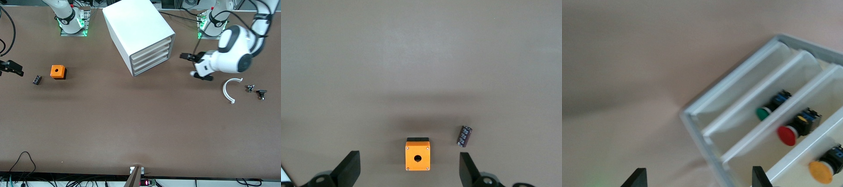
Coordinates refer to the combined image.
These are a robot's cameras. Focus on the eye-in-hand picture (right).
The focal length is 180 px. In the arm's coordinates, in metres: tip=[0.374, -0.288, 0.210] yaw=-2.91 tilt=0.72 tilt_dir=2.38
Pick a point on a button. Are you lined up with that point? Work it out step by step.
Button: pixel (820, 172)
Spot straight below the gripper: (650, 69)
Error right in the image ~ 0.197 m
Error up in the image ~ -0.123 m
Image right, in the arm's axes = (cos(yaw), sin(yaw)) = (cos(-2.91), sin(-2.91)) = (-0.973, -0.230)
Image up, in the arm's axes = (-sin(yaw), cos(yaw)) = (0.230, -0.973)
Move = error right * image right + error up * image up = 0.197 * (-0.973, -0.230) + (-0.123) * (0.230, -0.973) = (-0.220, 0.074) m
New position = tip + move = (0.374, -0.288) + (-0.220, 0.074) = (0.154, -0.214) m
Length of the move = sqrt((-0.220)**2 + 0.074**2) = 0.232 m
Lined up (within 0.02 m)? 0.232 >= 0.02, so no
